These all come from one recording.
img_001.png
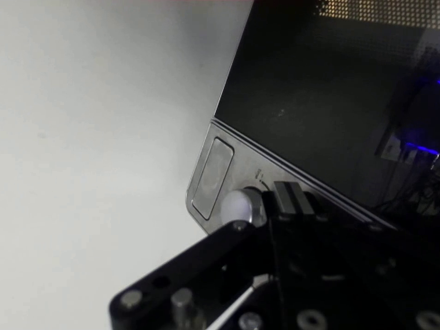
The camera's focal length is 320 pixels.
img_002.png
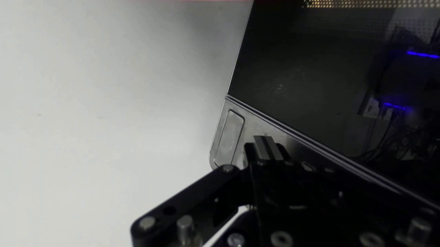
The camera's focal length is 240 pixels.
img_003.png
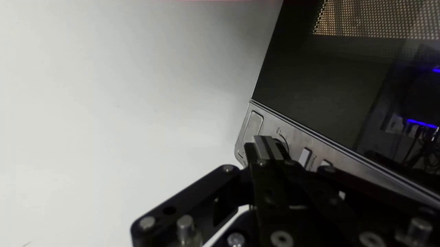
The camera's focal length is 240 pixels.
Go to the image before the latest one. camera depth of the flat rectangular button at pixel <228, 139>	22.8 cm
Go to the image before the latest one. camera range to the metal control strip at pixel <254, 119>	20.0 cm
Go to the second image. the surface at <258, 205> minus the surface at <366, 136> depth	-4.3 cm
